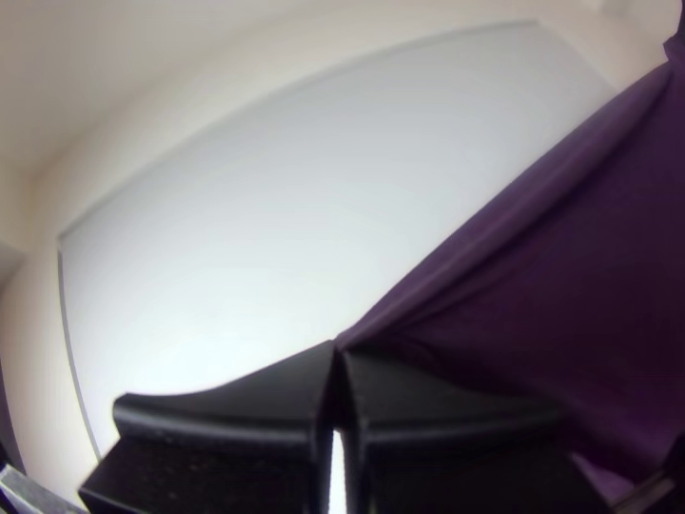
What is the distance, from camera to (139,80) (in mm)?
850

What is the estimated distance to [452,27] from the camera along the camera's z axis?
2.752 ft

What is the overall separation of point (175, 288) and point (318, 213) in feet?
1.227

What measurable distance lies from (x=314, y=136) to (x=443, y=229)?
1.236 feet

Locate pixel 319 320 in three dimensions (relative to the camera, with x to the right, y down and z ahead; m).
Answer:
(-0.045, 0.122, 0.623)

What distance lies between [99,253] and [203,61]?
739mm

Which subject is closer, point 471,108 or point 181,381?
point 181,381

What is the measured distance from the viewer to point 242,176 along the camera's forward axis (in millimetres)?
750

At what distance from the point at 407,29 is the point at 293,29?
380mm

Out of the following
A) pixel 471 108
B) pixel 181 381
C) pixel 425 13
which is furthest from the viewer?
pixel 425 13

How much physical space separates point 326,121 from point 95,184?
30.86 inches

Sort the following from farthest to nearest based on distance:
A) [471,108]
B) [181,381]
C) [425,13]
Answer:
[425,13], [471,108], [181,381]

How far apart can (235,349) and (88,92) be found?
101.4cm

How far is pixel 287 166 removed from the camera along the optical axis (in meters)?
0.739

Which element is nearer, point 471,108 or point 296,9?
point 471,108

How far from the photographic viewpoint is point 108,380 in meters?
0.644

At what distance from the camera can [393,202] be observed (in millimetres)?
674

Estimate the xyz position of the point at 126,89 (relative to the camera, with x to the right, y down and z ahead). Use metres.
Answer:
(-0.747, -0.587, 0.850)

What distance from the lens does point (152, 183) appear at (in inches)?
31.31

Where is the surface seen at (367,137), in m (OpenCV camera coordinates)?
(0.060, -0.280, 0.733)

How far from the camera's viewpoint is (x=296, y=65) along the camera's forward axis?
2.786ft

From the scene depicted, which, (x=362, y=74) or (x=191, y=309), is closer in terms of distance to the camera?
(x=191, y=309)

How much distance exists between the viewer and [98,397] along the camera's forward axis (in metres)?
0.635
